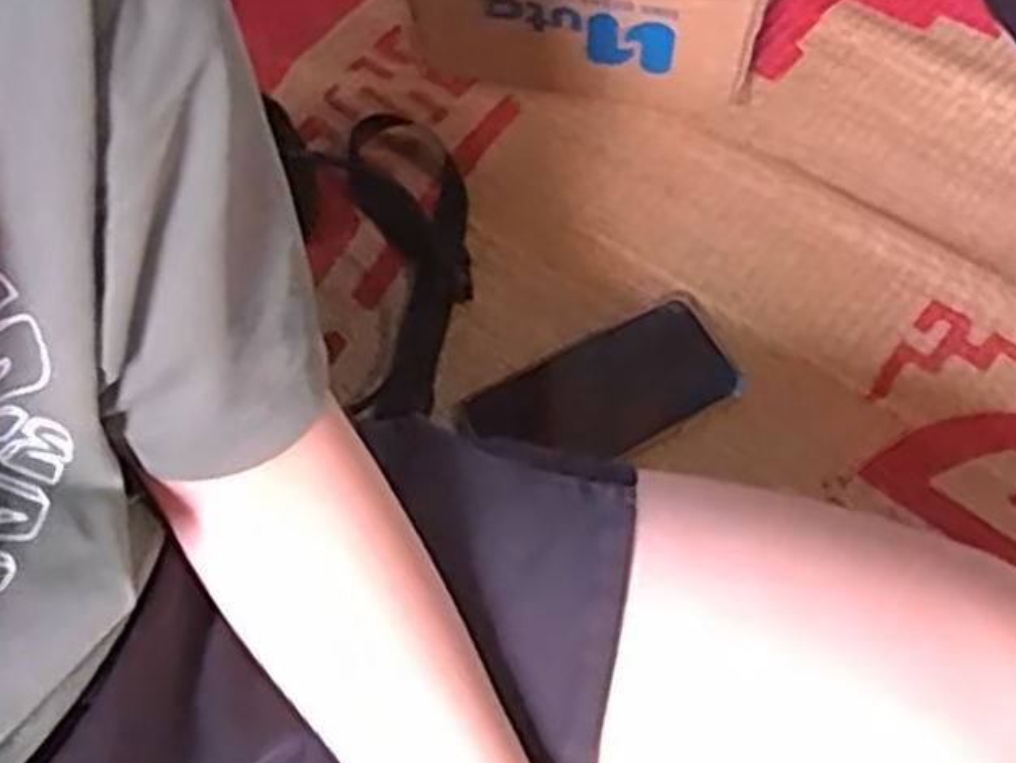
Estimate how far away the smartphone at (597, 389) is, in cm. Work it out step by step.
Opposite edges: (461, 429), (695, 309)
Real span across the view: about 16.1 cm
Span in the image = sqrt((695 - 461)^2 + (429 - 309)^2) = 263 px
Focal length: about 1170 px
Depth = focal length * real span / span in the image = 1170 * 16.1 / 263 = 71.6 cm
